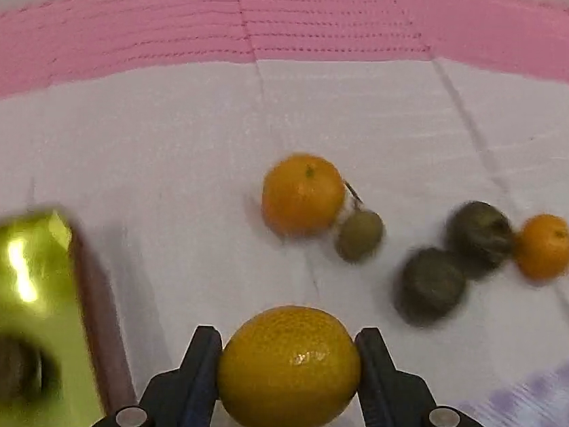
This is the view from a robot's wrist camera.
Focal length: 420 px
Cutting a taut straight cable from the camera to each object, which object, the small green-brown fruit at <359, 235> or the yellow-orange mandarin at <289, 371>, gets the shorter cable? the yellow-orange mandarin
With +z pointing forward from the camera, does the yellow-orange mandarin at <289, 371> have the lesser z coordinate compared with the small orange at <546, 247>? yes
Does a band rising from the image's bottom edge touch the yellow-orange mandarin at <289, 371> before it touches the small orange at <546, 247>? yes
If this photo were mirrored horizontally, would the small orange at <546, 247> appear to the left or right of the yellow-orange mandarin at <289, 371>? left
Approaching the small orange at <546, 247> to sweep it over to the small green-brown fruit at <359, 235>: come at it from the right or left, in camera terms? right
